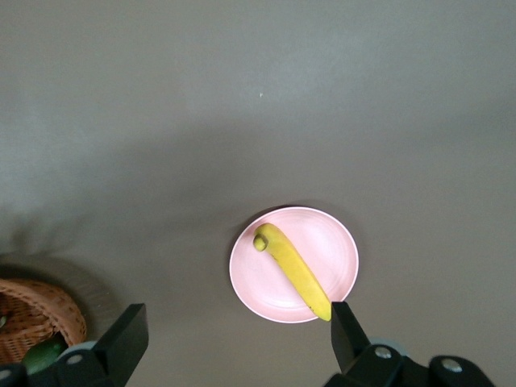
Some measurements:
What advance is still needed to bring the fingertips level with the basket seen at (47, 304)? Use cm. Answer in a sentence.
Looking down the gripper's axis, the fingertips are behind the basket seen at (47, 304) by 25.3 centimetres.
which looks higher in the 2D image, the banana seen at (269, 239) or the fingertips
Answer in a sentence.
In the 2D image, the banana seen at (269, 239) appears higher than the fingertips.
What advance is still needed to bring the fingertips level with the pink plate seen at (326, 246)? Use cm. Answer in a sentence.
Looking down the gripper's axis, the fingertips are behind the pink plate seen at (326, 246) by 31.0 centimetres.
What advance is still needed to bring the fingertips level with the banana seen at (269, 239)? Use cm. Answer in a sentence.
Looking down the gripper's axis, the fingertips are behind the banana seen at (269, 239) by 28.4 centimetres.
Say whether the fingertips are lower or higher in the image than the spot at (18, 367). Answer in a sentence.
The fingertips are higher in the image.
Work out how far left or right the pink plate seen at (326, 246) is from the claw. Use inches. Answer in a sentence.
The off-center distance of the pink plate seen at (326, 246) from the gripper centerline is 4.6 inches right.
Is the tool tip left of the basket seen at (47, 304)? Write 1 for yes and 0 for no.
0
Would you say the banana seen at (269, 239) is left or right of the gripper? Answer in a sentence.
Measured against the claw, the banana seen at (269, 239) lies right.
